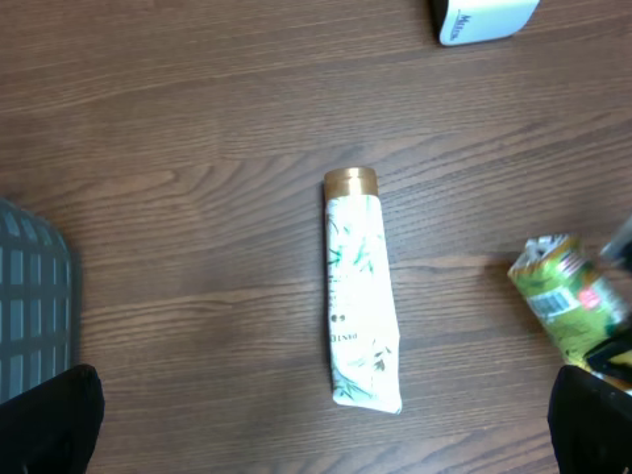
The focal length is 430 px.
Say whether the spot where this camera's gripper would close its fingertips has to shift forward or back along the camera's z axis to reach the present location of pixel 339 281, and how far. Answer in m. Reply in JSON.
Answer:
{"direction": "forward", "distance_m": 0.265}

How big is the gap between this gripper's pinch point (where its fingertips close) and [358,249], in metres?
0.269

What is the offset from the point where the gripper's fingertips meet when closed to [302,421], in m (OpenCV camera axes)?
(-0.012, 0.132, 0.288)

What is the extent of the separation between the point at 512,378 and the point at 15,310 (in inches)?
15.91

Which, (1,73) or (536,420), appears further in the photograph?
(1,73)

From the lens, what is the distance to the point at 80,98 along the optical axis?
16.53 inches

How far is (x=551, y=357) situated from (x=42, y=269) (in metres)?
0.440

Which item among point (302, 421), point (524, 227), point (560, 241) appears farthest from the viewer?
point (524, 227)

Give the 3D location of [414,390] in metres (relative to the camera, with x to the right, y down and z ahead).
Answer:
(0.090, 0.140, 0.388)

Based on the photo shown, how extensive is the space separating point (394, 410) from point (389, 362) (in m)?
0.039

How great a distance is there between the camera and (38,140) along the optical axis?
414 millimetres

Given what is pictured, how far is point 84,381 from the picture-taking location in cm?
9.1

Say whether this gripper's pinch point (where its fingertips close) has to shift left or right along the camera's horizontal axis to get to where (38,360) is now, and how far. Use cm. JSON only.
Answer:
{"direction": "left", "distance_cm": 20.2}

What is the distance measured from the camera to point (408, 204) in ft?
1.350

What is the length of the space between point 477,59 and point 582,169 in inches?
5.97

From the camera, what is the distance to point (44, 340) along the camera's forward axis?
317 mm

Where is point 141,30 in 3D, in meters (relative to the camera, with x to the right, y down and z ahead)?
(-0.176, -0.208, 0.430)

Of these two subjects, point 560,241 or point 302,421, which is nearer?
point 560,241

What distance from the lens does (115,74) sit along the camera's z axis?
1.390 ft

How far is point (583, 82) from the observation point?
43.2cm

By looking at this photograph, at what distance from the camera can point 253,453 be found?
14.91 inches

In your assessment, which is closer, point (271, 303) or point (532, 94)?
point (271, 303)

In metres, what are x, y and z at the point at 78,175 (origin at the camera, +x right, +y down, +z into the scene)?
(-0.228, -0.059, 0.410)

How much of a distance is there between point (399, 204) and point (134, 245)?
25.4cm

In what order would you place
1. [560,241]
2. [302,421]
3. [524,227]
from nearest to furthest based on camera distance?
[560,241] < [302,421] < [524,227]

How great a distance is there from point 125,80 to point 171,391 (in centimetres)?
30.3

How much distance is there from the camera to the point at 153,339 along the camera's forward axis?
39.1cm
